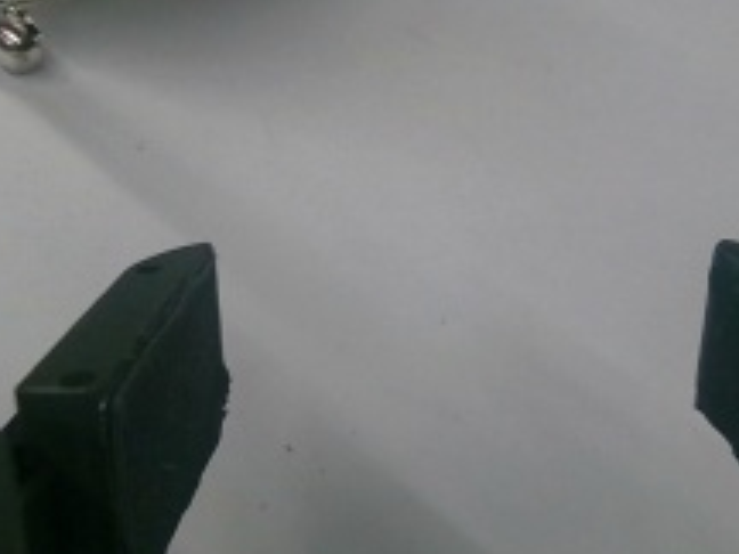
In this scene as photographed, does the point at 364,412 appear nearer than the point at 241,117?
Yes

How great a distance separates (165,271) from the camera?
88 millimetres

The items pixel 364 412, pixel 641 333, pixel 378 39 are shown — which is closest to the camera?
pixel 364 412

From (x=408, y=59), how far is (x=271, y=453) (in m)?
0.118

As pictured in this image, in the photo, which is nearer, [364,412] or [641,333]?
[364,412]

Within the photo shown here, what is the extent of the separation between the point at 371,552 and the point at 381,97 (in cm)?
11.4

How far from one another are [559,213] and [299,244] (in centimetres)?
6.6

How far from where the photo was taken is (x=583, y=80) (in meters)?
0.215

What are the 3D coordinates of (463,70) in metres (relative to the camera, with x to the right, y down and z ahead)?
(0.027, -0.058, 0.206)

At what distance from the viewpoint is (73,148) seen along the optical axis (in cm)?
16.3

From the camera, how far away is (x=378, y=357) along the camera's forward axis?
0.490 feet

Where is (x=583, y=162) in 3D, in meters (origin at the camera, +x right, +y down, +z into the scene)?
(0.057, -0.031, 0.194)

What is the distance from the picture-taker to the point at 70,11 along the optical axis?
0.187 metres

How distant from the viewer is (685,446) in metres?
0.152

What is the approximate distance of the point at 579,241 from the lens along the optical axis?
0.585 ft

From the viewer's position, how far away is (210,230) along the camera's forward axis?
0.158 metres

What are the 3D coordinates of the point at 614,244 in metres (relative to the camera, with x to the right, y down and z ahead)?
(0.060, -0.008, 0.180)

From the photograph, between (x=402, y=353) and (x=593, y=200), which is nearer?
(x=402, y=353)

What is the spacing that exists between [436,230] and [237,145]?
0.050 meters

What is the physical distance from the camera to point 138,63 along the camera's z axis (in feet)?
0.597

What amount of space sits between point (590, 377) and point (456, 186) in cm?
5.5

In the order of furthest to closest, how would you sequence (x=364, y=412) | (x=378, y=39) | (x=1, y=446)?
(x=378, y=39)
(x=364, y=412)
(x=1, y=446)

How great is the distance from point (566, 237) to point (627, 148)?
42 mm
